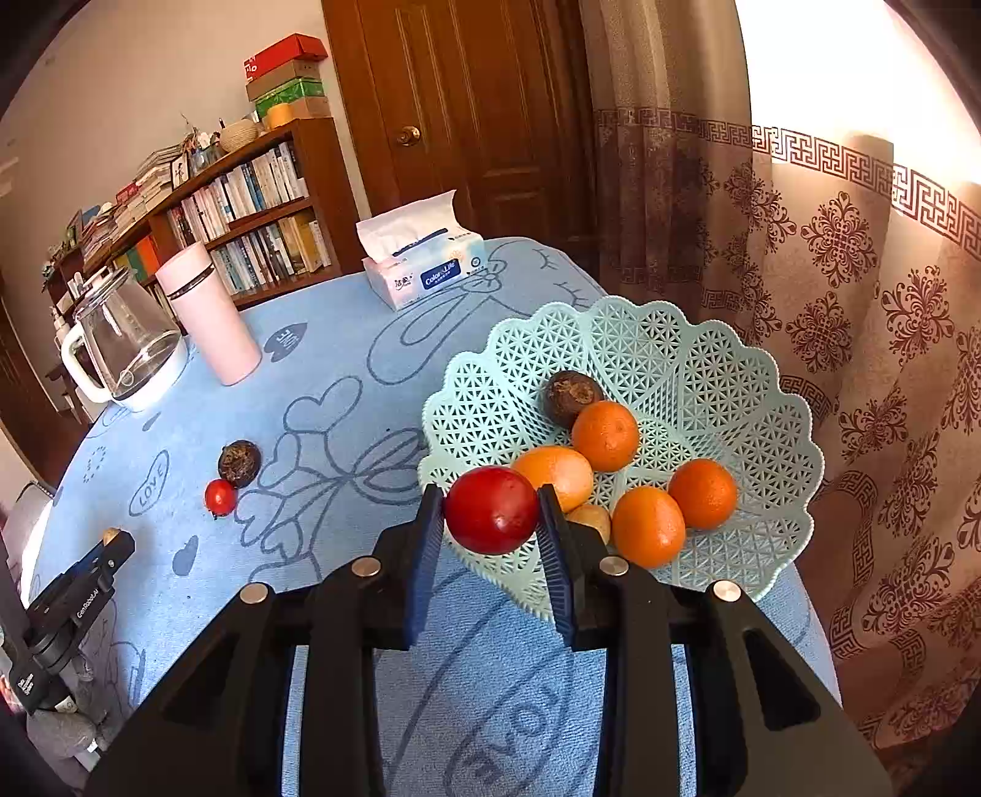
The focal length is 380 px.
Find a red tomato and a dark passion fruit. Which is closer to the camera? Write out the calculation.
Red tomato: at (492, 518), depth ≈ 10.4 cm
Dark passion fruit: at (572, 397), depth ≈ 22.6 cm
Comparison: 10.4 < 22.6
Closer: red tomato
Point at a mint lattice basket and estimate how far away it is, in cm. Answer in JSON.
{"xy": [723, 368], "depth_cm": 21.2}
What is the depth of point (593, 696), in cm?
12.4
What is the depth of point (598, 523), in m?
0.167
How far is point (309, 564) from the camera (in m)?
0.195
